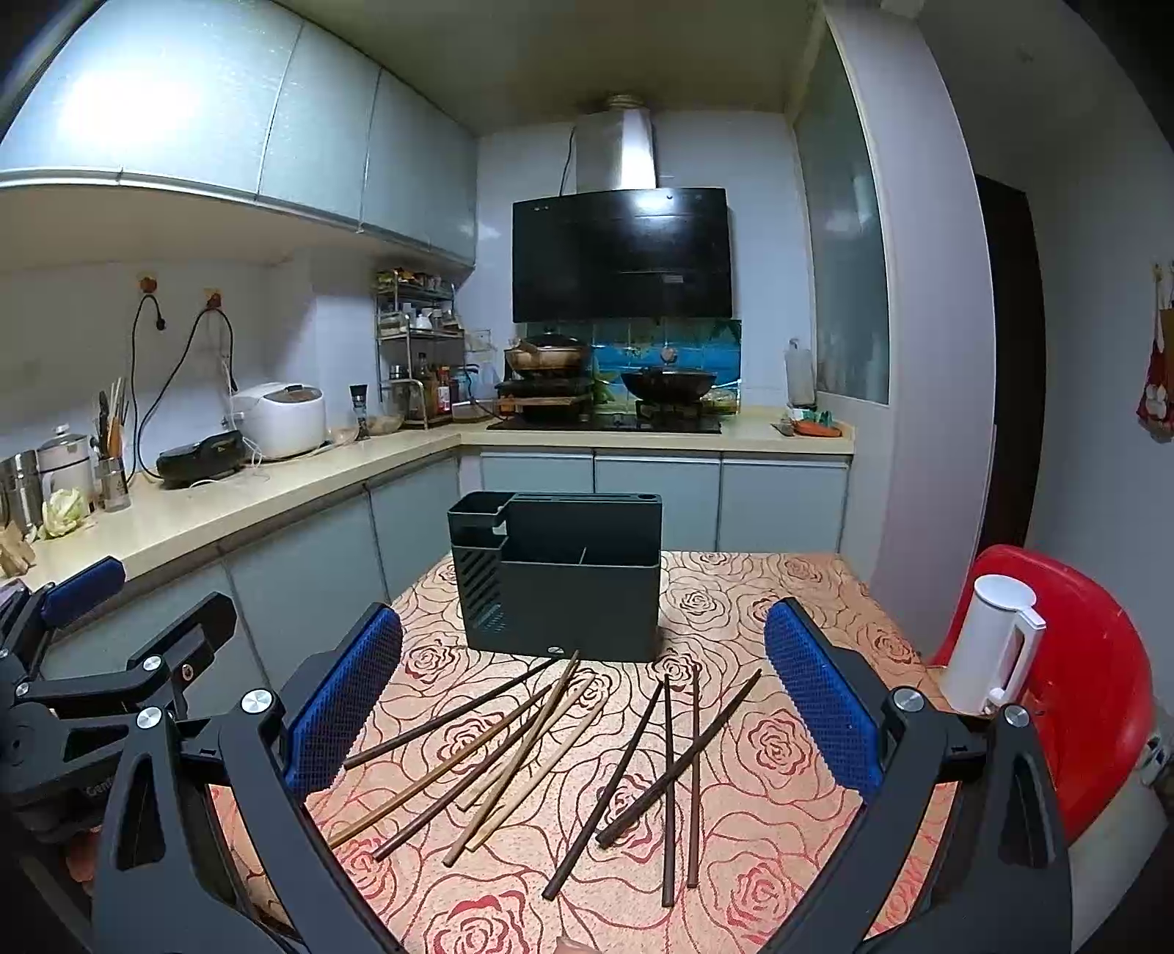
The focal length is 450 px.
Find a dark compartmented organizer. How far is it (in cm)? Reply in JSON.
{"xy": [556, 574], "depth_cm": 42.7}
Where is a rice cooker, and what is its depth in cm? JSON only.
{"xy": [283, 419], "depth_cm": 101.8}
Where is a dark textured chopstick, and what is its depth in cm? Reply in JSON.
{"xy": [715, 726], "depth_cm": 33.6}
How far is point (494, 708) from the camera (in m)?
0.376
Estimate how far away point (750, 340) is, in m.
1.610
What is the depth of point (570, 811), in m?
0.262
